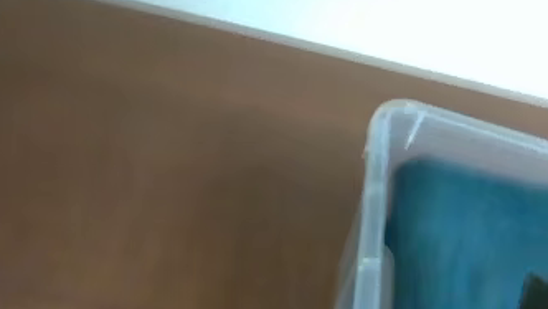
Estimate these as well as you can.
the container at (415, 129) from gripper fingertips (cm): 26.3
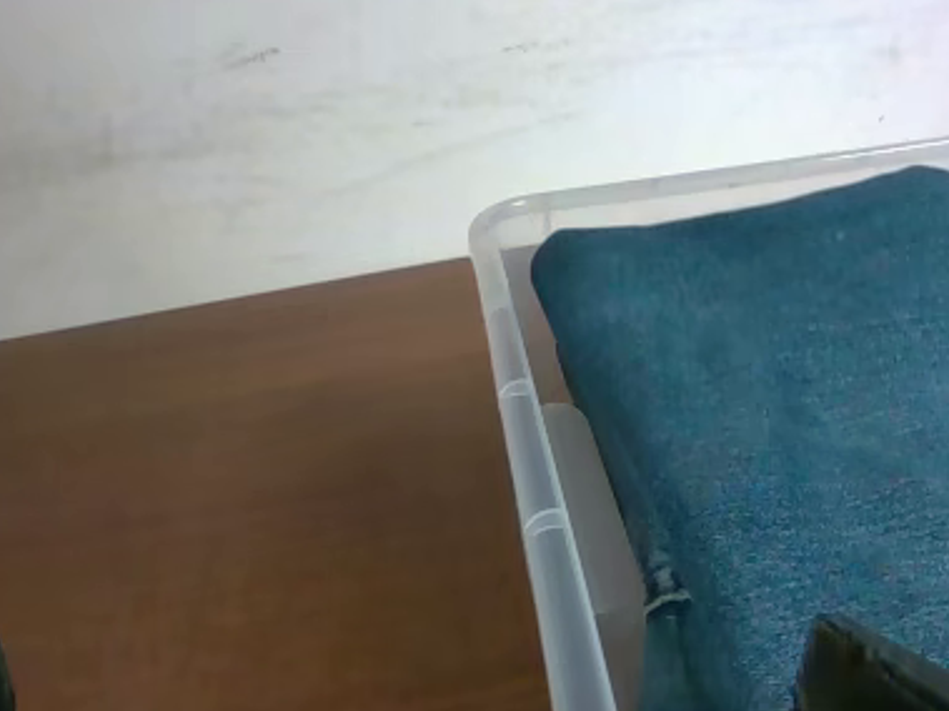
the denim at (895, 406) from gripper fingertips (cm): 16.6
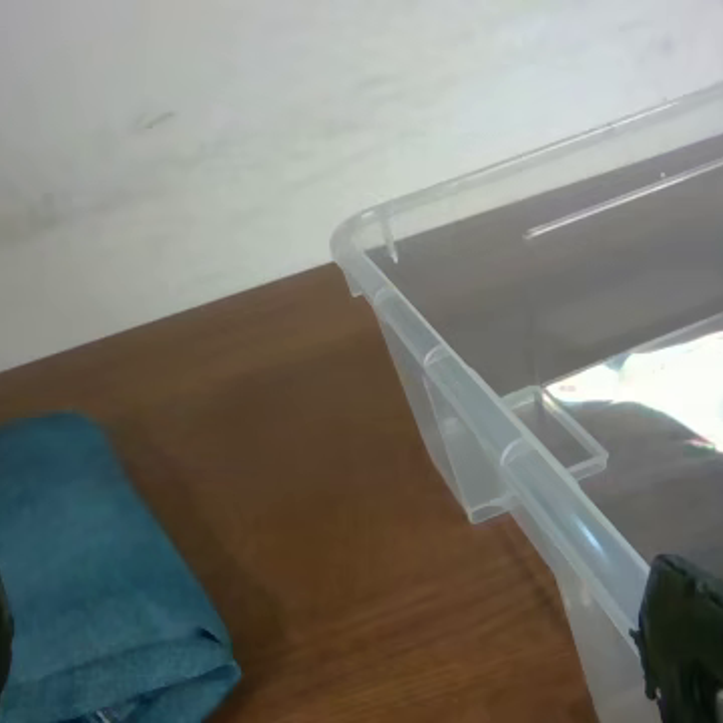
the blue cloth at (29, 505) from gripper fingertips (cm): 28.5
